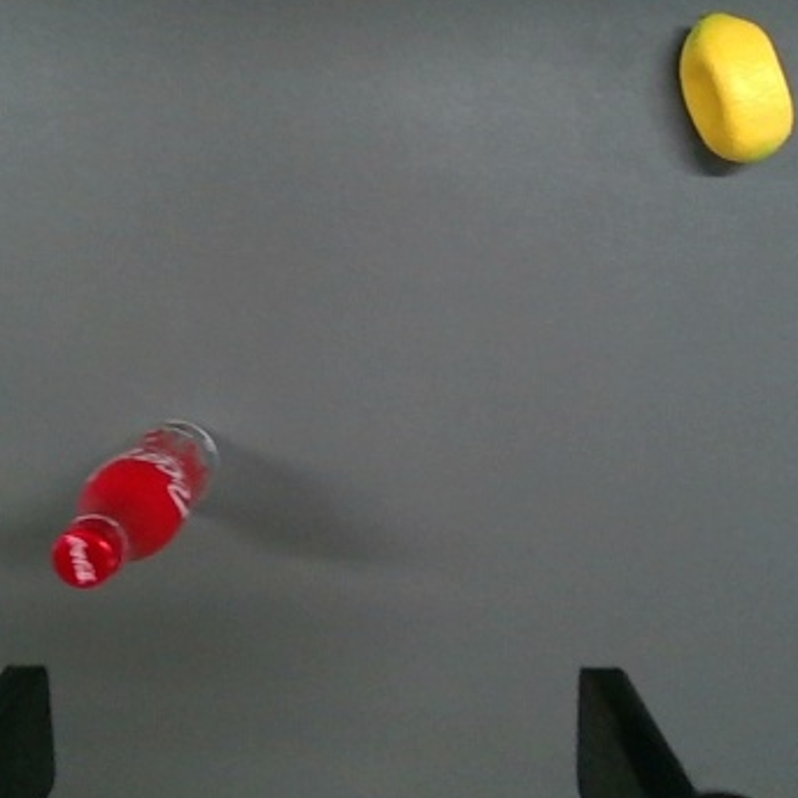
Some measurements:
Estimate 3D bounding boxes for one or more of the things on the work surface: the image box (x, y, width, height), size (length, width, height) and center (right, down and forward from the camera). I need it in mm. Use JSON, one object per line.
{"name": "red soda bottle", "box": [51, 421, 168, 168], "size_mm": [47, 41, 181], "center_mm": [-130, 46, 473]}
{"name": "yellow lemon", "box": [679, 14, 114, 149], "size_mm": [81, 48, 49], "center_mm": [188, -176, 518]}

